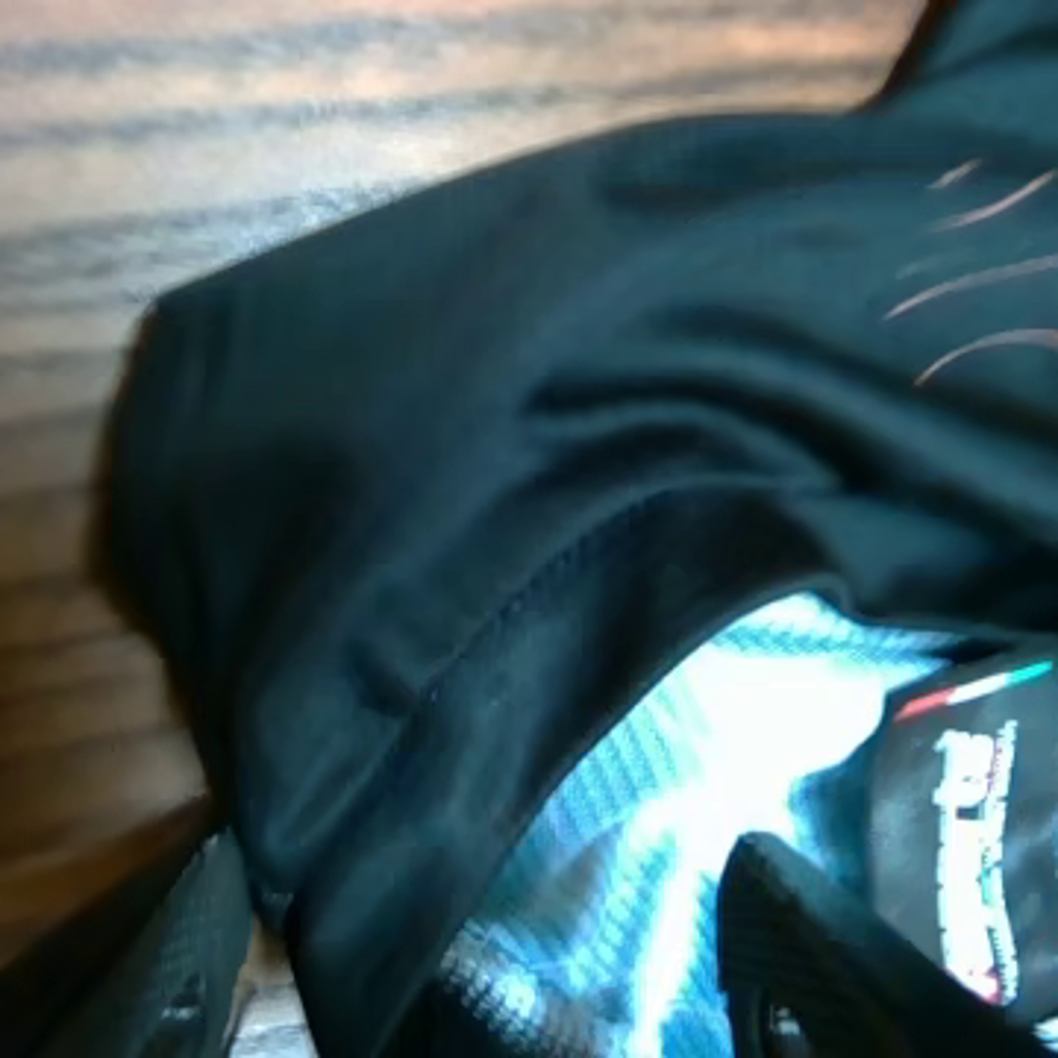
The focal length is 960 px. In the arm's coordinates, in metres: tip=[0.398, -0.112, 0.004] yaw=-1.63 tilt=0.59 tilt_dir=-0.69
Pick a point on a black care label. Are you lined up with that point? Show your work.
Black care label: pixel (968, 765)
Where the gripper would land: (477, 865)
Error right in the image ≈ 0.059 m
Error up in the image ≈ 0.006 m
Image right, in the arm's axes = (cos(yaw), sin(yaw)) = (cos(-1.63), sin(-1.63)) = (-0.059, -0.998)
Image up, in the arm's axes = (-sin(yaw), cos(yaw)) = (0.998, -0.059)
Move = error right × image right + error up × image up = 0.059 × (-0.059, -0.998) + 0.006 × (0.998, -0.059) = (0.003, -0.059) m
New position = tip + move = (0.398, -0.112) + (0.003, -0.059) = (0.401, -0.171) m
Distance to move = √(0.003² + (-0.059)²) = 0.059 m
Lined up (within 0.02 m)? 0.059 ≥ 0.02, so no
